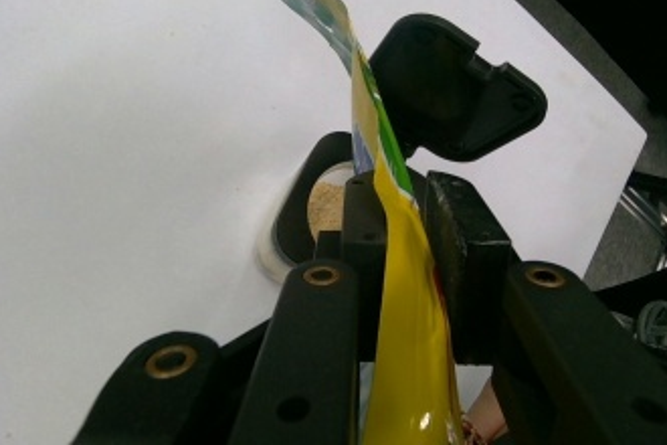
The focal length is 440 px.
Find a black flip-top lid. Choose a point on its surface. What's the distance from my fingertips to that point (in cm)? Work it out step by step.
Where the fingertips would meet: pixel (400, 210), depth ~ 11.2 cm
Black flip-top lid: pixel (463, 104), depth ~ 19.1 cm
Ahead = object depth - fingertip depth = 19.1 - 11.2 = 7.9 cm
Right of the fingertips ~ 3.5 cm
Down from the fingertips ~ -4.5 cm
Distance = sqrt(ahead**2 + right**2 + down**2) = sqrt(7.9**2 + 3.5**2 + (-4.5)**2) = 9.7 cm
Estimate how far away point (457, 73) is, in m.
0.177
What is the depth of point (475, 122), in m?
0.198
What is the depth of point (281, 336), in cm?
6.3
